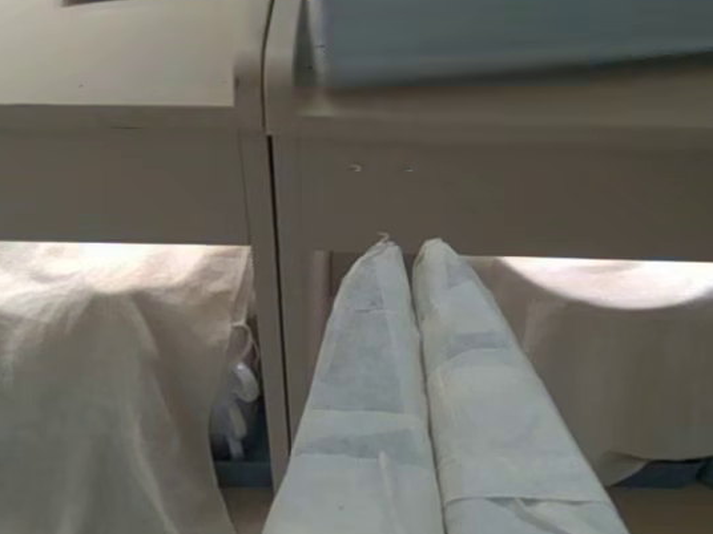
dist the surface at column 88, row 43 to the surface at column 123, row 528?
Straight line: 473 mm.

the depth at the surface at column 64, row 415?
Around 768 mm.

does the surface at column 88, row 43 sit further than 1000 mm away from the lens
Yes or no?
no

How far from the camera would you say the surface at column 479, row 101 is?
Close to 467 mm.

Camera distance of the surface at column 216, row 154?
Estimated at 478 mm.

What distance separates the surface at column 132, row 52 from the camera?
Estimated at 491 mm.

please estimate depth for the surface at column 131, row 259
The depth is 746 mm.

